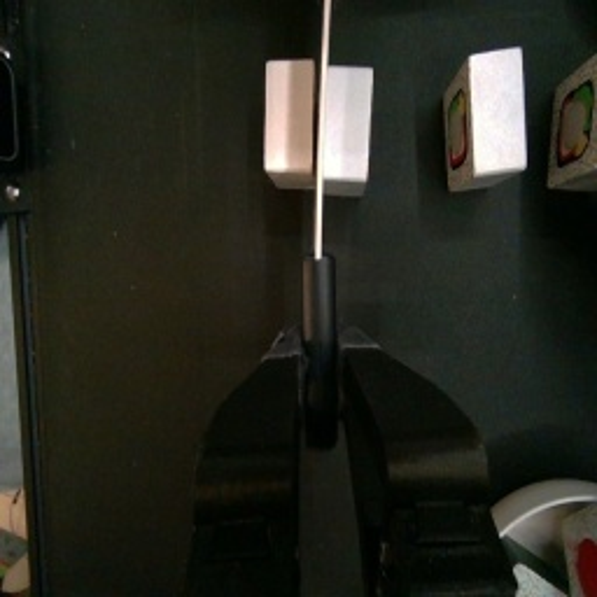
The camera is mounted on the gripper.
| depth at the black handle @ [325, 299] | 12.2 centimeters |
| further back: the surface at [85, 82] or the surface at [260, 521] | the surface at [85, 82] |
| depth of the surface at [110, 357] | 24.8 centimeters |
